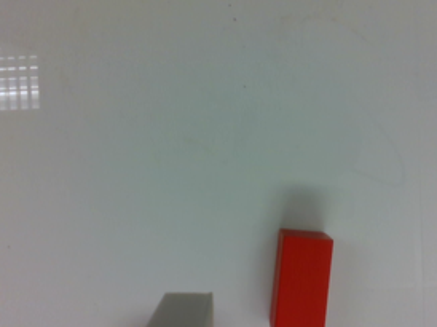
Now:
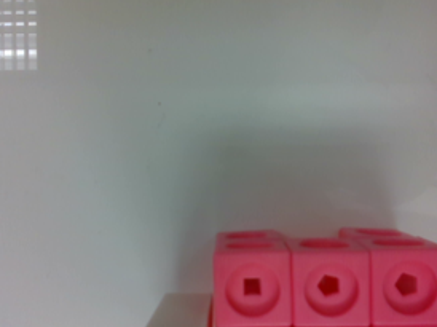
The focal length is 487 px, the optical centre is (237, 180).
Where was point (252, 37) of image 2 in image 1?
[143, 268]
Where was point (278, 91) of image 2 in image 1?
[157, 296]
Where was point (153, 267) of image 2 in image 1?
out of view
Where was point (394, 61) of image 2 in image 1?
[217, 279]
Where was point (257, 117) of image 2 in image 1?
[147, 309]
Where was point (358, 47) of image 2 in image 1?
[198, 272]
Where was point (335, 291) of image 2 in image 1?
out of view
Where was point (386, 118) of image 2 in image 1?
[214, 308]
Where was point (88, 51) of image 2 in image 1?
[57, 279]
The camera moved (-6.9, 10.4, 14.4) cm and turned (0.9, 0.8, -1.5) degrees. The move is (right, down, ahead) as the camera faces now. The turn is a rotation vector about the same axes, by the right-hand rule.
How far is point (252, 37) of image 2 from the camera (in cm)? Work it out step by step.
Same point in image 1: (143, 268)
Lens distortion: small
With the camera's turn undone = (143, 268) rotated by (-0.9, -0.8, 1.5) degrees = (133, 274)
Parallax in y = 274 - 37 = 237 px
Pixels from centre = 274 - 180 = 94 px
Depth = (focal length × move down - pixels from centre × move ahead) / parallax = (487 × 10.4 - 94 × 14.4) / 237 = (5064.8 - 1353.6) / 237 = 3711.2 / 237 = 15.7 cm
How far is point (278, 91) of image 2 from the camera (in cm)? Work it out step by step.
Same point in image 1: (157, 296)
Lens distortion: small
With the camera's turn undone = (157, 296) rotated by (-0.9, -0.8, 1.5) degrees = (147, 302)
Parallax in y = 302 - 91 = 211 px
Pixels from centre = 302 - 180 = 122 px
Depth = (focal length × move down - pixels from centre × move ahead) / parallax = (487 × 10.4 - 122 × 14.4) / 211 = (5064.8 - 1756.8) / 211 = 3308 / 211 = 15.7 cm
